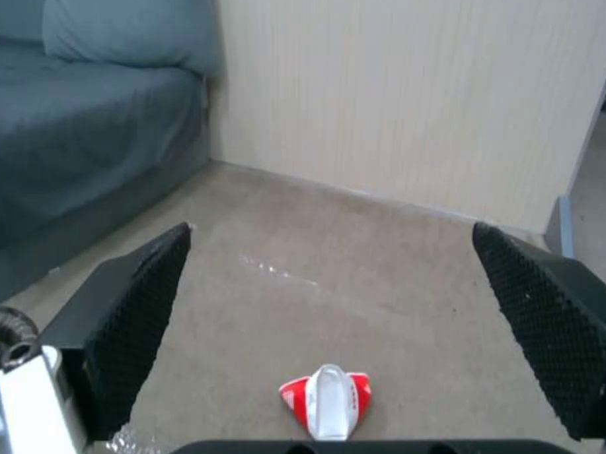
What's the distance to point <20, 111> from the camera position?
Roughly 70.1 cm.
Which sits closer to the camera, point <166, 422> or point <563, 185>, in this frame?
Point <166, 422>.
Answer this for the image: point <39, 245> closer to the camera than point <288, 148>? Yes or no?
Yes.
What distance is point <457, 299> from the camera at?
Roughly 77.5 cm.
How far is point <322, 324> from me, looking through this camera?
Roughly 70.6 cm.
